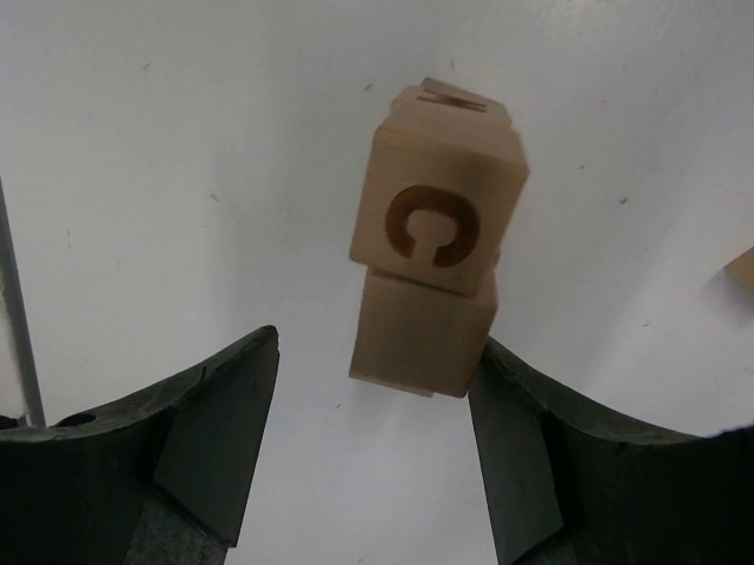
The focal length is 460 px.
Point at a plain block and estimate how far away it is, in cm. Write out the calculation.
Position in the image: (422, 339)
Edges: (359, 318), (486, 339)
Span in the image = √((486 − 359)² + (339 − 318)²) = 129 px
Physical span ≈ 3.0 cm
Depth = focal length × physical span / span in the image = 460 × 3.0 / 129 = 10.7 cm
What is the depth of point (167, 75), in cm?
19.0
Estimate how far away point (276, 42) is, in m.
0.177
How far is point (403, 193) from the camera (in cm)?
9.1
